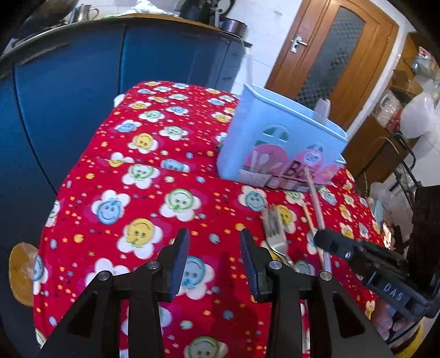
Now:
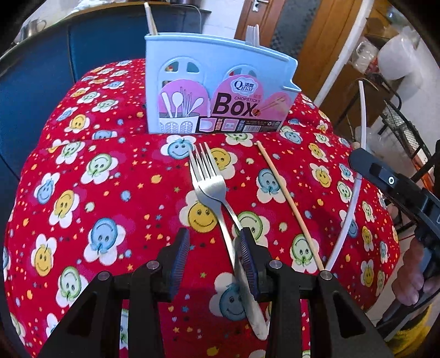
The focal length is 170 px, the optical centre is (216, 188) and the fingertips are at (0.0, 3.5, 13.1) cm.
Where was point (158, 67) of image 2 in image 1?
[259, 128]
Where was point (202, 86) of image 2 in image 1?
[286, 153]
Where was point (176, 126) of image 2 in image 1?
[251, 178]
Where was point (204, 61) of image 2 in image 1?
[295, 134]
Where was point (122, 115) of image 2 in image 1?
[193, 149]
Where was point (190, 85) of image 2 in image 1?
[278, 151]
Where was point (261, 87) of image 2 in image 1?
[322, 160]
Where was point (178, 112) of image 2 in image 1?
[259, 169]
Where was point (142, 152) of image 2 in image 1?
[224, 198]
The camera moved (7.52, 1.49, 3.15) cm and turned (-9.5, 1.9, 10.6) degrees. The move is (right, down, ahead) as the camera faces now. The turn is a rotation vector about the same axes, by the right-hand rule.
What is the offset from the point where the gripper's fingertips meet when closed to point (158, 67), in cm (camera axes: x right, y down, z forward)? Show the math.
Match in image 1: (259, 128)
Lens distortion: too large to triangulate
Depth ≈ 11.8 cm
Right of the camera ≈ -5.2 cm
Down from the camera ≈ -10.9 cm
Offset = (right, down, depth) - fingertips = (-5.2, -10.9, 11.8) - (0.0, 3.5, 13.1) = (-5.2, -14.4, -1.3) cm
Between the fingers? no
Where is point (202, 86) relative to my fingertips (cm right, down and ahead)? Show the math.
Match in image 1: (286, 153)
Lens distortion: too large to triangulate
Depth ≈ 14.0 cm
Right of the camera ≈ -1.3 cm
Down from the camera ≈ -9.7 cm
Offset = (right, down, depth) - fingertips = (-1.3, -9.7, 14.0) - (0.0, 3.5, 13.1) = (-1.3, -13.2, 0.9) cm
Between the fingers? no
